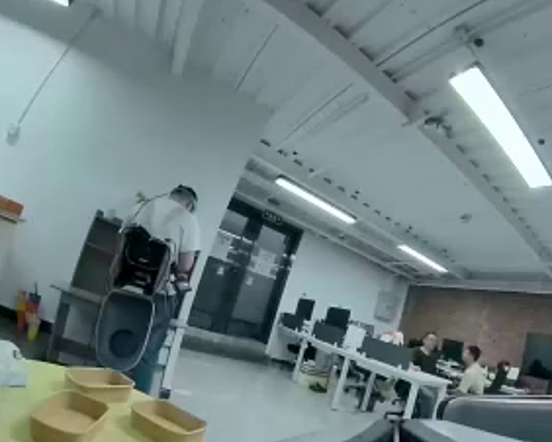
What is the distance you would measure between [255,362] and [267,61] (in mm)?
4457

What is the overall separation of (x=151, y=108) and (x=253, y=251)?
313.4 cm

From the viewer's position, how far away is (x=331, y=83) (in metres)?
2.466

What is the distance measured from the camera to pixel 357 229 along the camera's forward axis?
461.7 centimetres

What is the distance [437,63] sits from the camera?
1763mm

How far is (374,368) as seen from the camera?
2.773 meters

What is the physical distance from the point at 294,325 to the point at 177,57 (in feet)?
12.956

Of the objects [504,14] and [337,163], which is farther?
[337,163]

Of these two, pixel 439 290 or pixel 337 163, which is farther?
pixel 439 290

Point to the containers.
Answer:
(69, 425)

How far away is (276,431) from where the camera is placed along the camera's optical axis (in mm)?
2221

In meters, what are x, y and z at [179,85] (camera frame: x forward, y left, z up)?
(2.851, 0.941, 1.252)

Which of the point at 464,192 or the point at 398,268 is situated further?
the point at 398,268

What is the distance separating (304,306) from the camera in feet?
15.698

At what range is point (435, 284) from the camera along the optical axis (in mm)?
4800

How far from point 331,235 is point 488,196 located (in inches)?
108.74

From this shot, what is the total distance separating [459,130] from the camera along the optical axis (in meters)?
2.156

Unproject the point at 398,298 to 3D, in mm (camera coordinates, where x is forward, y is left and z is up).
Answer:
(4801, -2121, -1365)
